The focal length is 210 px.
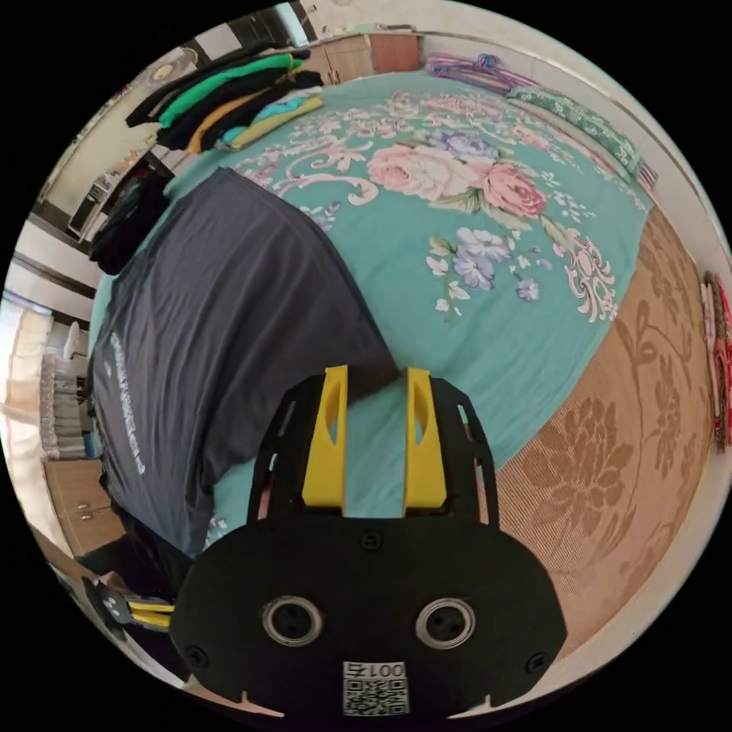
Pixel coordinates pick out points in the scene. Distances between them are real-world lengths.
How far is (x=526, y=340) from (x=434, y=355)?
93 mm

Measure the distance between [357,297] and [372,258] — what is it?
0.06 m

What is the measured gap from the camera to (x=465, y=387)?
0.17 m

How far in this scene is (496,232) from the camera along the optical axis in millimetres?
184

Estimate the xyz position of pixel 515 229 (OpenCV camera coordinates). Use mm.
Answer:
(175, -171, 182)

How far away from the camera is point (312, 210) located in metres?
0.22

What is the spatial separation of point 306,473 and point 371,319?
0.14 meters

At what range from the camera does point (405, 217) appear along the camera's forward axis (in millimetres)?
205

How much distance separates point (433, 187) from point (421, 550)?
341mm

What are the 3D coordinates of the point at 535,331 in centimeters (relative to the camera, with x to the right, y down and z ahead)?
(16.1, -4.2, 16.6)

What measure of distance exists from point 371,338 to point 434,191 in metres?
0.22

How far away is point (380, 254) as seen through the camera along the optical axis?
0.20m

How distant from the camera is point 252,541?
0.04 meters

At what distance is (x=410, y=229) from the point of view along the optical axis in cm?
20.1

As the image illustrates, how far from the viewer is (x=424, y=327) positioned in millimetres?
184

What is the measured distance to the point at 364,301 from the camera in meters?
0.19

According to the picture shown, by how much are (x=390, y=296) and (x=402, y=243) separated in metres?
0.07

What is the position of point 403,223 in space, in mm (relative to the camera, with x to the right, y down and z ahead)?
(41, -169, 204)
